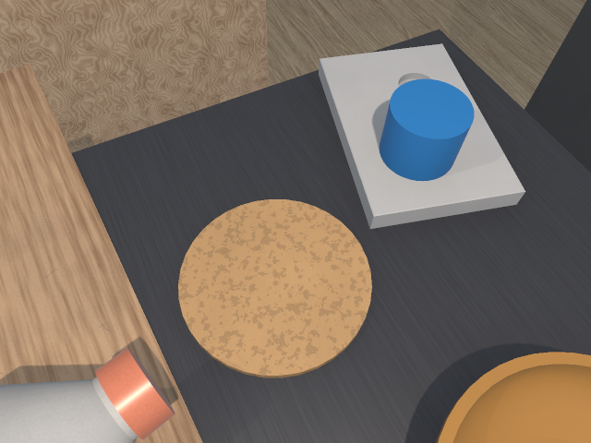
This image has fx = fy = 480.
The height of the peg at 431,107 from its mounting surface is 0.03 metres.
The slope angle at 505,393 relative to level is 51°.
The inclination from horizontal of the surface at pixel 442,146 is 90°.
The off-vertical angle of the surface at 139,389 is 70°.
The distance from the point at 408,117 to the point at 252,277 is 0.11 metres.
